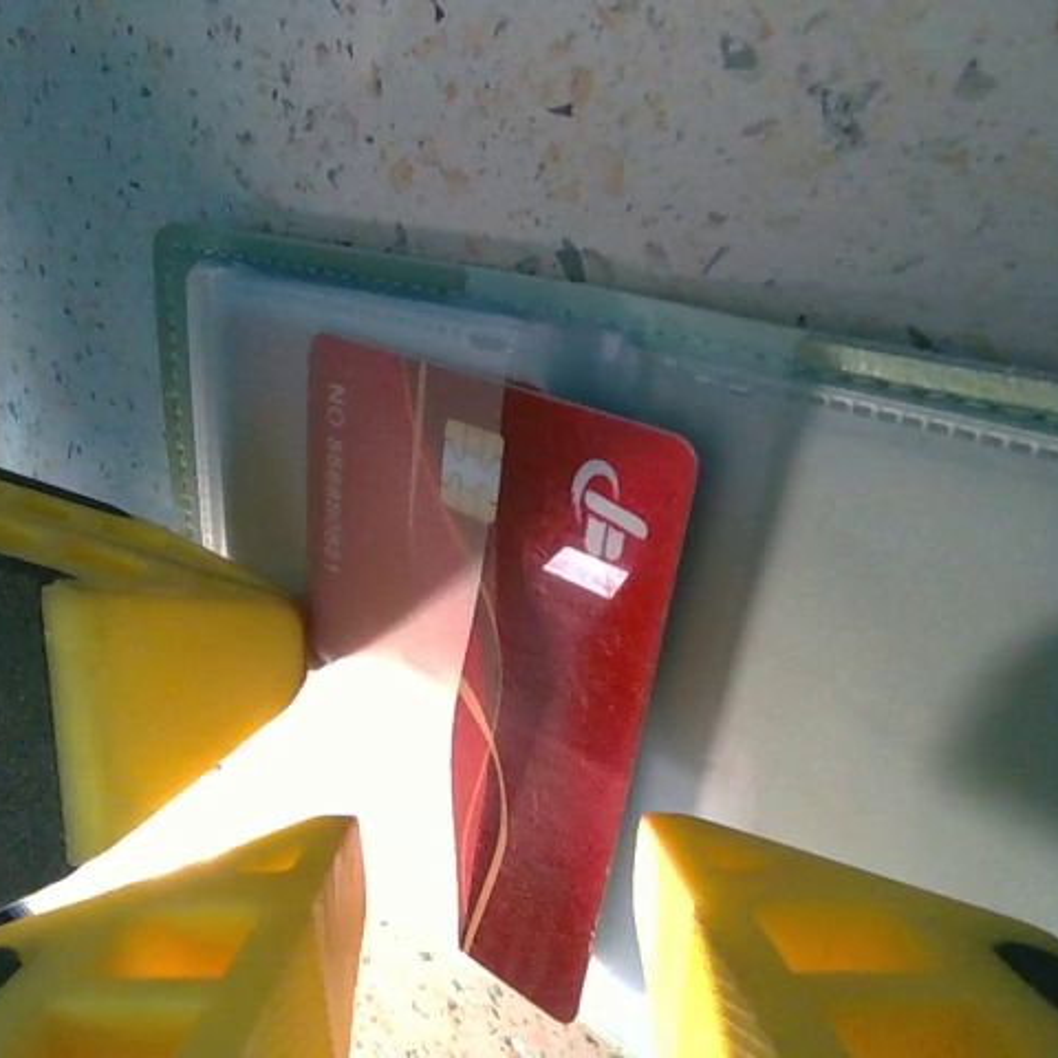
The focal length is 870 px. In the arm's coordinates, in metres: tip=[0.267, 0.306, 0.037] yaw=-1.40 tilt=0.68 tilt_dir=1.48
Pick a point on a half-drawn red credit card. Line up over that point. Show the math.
Half-drawn red credit card: pixel (571, 662)
Where the gripper would land: (578, 790)
Gap right in the picture ≈ -0.001 m
Gap up in the picture ≈ 0.017 m
Picture right, in the arm's axes = (cos(yaw), sin(yaw)) = (cos(-1.40), sin(-1.40)) = (0.170, -0.985)
Picture up, in the arm's axes = (-sin(yaw), cos(yaw)) = (0.985, 0.170)
Move = gap right × picture right + gap up × picture up = -0.001 × (0.170, -0.985) + 0.017 × (0.985, 0.170) = (0.017, 0.004) m
Goal = tip + move = (0.267, 0.306) + (0.017, 0.004) = (0.284, 0.310) m
Length of the move = √(0.017² + 0.004²) = 0.017 m
Lined up to begin with (within 0.02 m)? 0.017 < 0.02, so yes
